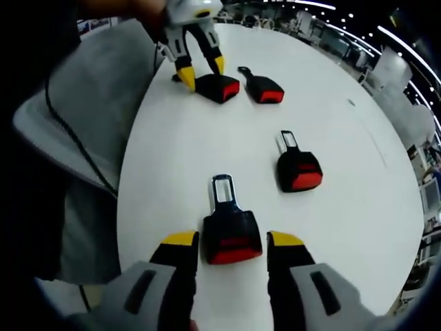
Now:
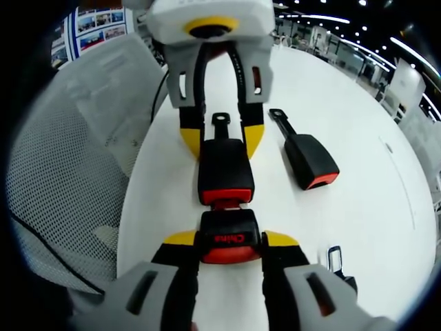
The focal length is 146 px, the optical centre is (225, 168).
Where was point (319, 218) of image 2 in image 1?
[273, 119]
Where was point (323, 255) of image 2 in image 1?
[281, 140]
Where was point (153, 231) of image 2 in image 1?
[158, 126]
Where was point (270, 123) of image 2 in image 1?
[238, 75]
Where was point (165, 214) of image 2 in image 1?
[167, 116]
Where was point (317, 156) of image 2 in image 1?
[266, 84]
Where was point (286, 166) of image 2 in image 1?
[247, 93]
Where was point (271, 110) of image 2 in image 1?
[239, 67]
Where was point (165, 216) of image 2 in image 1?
[167, 118]
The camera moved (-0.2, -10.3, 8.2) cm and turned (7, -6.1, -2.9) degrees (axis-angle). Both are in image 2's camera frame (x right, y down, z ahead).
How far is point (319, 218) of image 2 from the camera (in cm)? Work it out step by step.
In image 1: (273, 119)
Lens distortion: too large to triangulate
Depth by eye ≈ 13.1 cm
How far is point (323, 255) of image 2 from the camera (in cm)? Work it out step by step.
In image 1: (281, 140)
Lens distortion: too large to triangulate
Depth by eye ≈ 10.7 cm
